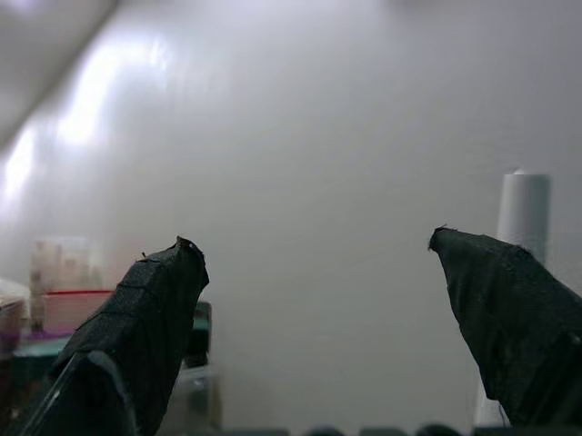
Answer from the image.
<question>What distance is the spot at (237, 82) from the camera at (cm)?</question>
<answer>The camera is 90.4 cm from the spot at (237, 82).</answer>
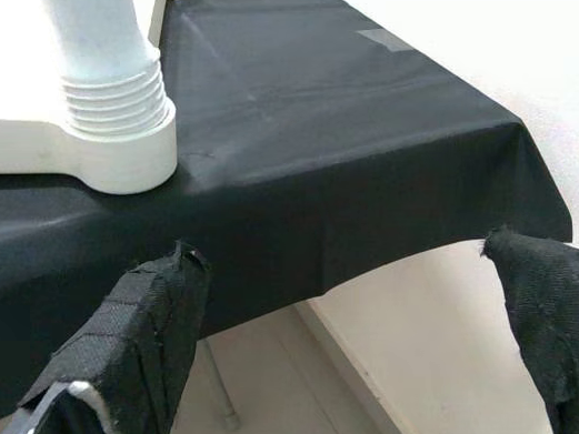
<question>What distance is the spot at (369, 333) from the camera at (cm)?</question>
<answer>The camera is 81.2 cm from the spot at (369, 333).</answer>
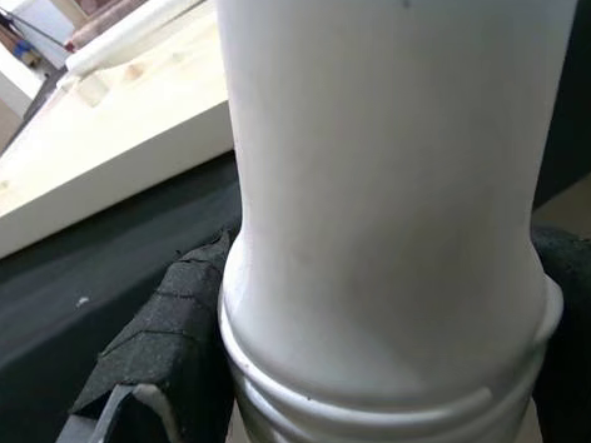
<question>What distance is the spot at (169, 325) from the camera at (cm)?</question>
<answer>The camera is 6.9 cm from the spot at (169, 325).</answer>
